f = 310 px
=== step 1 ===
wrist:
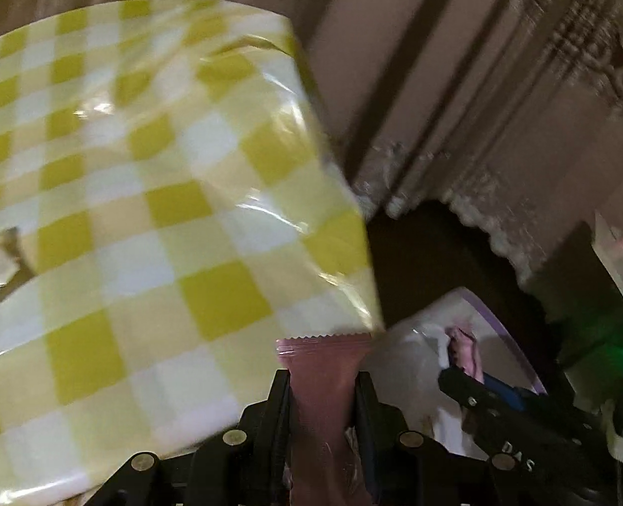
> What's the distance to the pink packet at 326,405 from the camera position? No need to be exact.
Roughly 4 in.
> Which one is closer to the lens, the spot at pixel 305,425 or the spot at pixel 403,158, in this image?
The spot at pixel 305,425.
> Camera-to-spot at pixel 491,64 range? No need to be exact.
Roughly 29 in.
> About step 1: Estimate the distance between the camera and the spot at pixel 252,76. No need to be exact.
Roughly 10 in.
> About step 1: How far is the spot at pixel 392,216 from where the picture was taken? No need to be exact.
Roughly 50 in.
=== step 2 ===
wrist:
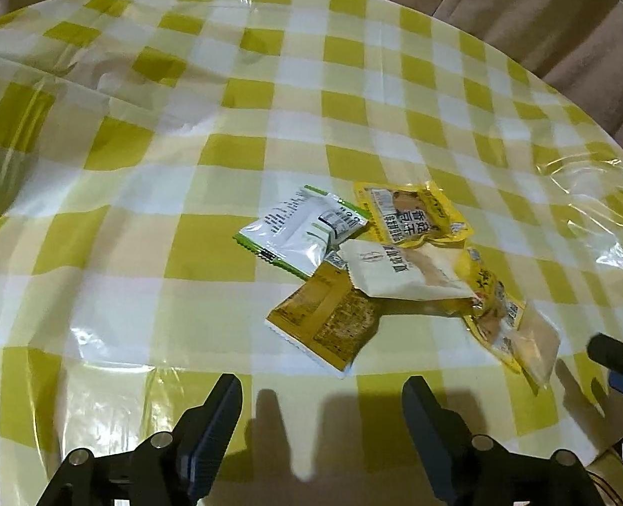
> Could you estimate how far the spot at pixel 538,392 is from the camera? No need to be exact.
Roughly 7 in.
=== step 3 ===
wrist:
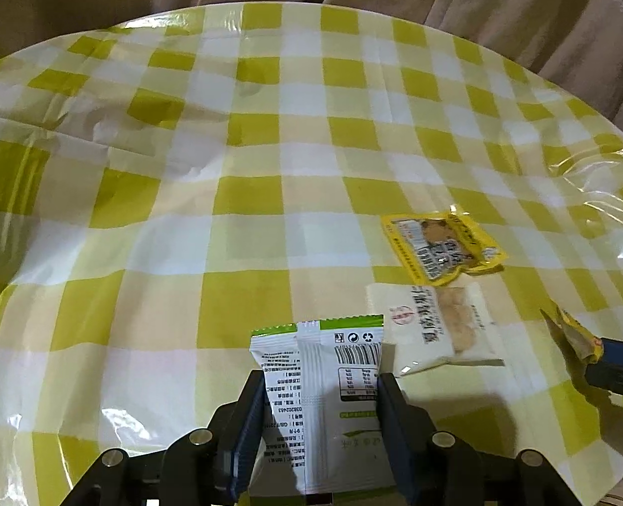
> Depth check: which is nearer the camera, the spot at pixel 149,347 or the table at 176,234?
The spot at pixel 149,347.
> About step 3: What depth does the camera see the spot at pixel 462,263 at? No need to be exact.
Roughly 8 in.
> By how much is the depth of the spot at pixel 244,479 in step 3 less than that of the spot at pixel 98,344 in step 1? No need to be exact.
4 in.
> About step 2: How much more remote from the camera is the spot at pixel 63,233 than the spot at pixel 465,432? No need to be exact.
Roughly 4 in.
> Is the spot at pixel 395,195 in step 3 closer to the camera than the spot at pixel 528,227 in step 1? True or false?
True.
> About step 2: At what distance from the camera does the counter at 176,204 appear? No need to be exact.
Roughly 8 in.
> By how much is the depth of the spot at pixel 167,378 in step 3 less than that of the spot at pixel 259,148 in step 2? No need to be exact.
5 in.
